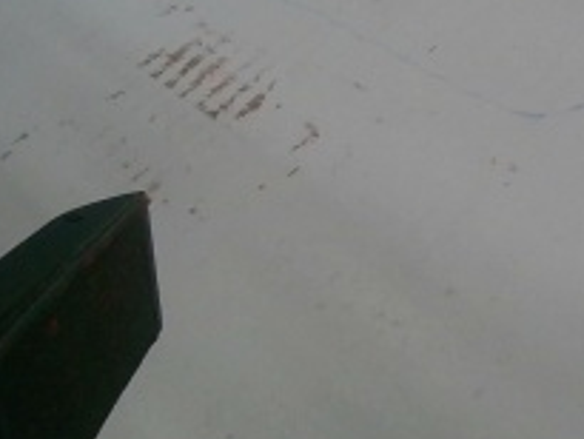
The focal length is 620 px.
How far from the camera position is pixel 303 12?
35.8 cm

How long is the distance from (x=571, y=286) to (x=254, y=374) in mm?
129

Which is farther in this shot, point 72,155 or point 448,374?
point 72,155

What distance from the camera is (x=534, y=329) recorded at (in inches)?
8.98

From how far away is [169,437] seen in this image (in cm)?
24.7

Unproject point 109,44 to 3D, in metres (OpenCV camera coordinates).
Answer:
(-0.107, -0.105, 0.383)

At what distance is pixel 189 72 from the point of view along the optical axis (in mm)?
354

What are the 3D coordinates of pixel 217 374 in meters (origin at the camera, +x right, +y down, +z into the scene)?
(-0.028, 0.061, 0.255)

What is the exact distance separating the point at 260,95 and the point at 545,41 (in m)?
0.153

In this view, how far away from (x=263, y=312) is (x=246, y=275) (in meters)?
0.020

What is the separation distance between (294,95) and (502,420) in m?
0.189

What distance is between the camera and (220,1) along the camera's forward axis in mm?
381

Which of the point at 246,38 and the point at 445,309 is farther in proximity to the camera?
the point at 246,38

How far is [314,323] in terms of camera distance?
0.256 m

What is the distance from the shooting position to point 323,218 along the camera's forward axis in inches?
11.07

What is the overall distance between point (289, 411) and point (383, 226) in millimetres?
86

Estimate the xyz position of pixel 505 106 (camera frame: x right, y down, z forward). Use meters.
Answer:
(0.104, -0.055, 0.288)

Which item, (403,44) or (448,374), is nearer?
(448,374)

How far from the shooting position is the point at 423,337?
9.44 inches

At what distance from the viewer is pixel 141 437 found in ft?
0.819

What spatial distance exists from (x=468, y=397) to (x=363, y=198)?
10.0cm
